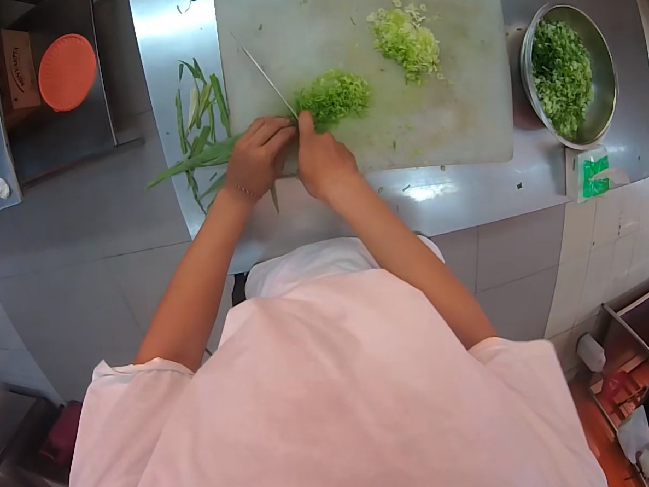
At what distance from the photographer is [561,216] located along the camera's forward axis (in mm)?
1622

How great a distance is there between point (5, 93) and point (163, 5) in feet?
3.143

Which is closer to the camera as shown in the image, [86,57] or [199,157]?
[199,157]

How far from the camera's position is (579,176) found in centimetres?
51.4

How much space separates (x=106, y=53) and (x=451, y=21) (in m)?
1.166

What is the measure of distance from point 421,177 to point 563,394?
1.317 ft

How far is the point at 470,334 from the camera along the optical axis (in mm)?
339

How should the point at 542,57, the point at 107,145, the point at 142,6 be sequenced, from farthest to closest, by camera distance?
the point at 107,145 → the point at 542,57 → the point at 142,6

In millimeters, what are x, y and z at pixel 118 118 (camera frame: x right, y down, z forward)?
(-761, -461, 1020)

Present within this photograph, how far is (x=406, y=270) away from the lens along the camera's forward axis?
36.4 centimetres

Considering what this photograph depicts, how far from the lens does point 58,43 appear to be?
0.816 metres

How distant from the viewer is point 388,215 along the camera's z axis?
381 mm

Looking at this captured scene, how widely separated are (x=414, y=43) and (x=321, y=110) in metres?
0.179

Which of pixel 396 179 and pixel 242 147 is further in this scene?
pixel 396 179

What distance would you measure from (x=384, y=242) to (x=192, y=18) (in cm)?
44.0

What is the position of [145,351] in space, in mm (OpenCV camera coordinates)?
(-203, 130, 338)

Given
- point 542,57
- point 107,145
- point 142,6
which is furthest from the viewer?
point 107,145

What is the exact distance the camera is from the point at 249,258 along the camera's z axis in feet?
2.067

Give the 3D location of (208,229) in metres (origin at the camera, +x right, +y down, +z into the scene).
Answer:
(-0.151, -0.017, 0.424)

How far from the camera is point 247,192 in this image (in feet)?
1.464

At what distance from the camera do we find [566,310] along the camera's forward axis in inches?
76.53

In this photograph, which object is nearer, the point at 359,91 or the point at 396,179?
the point at 359,91

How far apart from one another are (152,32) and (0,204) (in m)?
0.556
